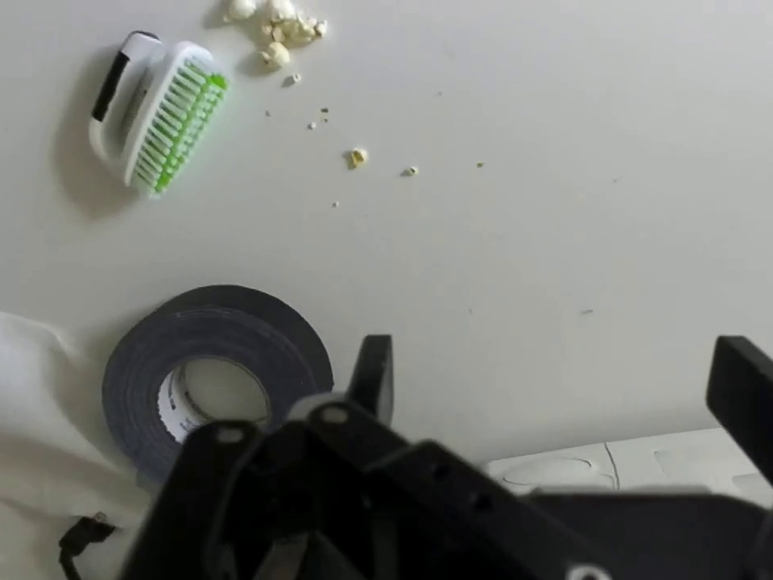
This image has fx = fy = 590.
How far apart, point to point, are the scrub brush at pixel (168,83) and the brush handle at pixel (139,49)?

4.2 centimeters

Looking at this picture, how long is the scrub brush?

10.2 centimeters

